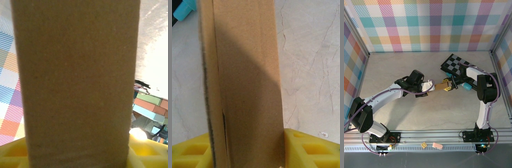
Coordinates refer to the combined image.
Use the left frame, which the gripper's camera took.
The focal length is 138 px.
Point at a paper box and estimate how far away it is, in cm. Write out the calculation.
Position in the image: (76, 87)
Edge pixels: (21, 84), (133, 84)
Apparent size = 133 - 21 = 112 px
Real size ≈ 4.3 cm
Distance = focal length · real size / apparent size = 138 · 4.3 / 112 = 5.3 cm
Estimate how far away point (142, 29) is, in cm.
12.6
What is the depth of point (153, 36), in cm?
13.0
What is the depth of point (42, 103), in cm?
5.3
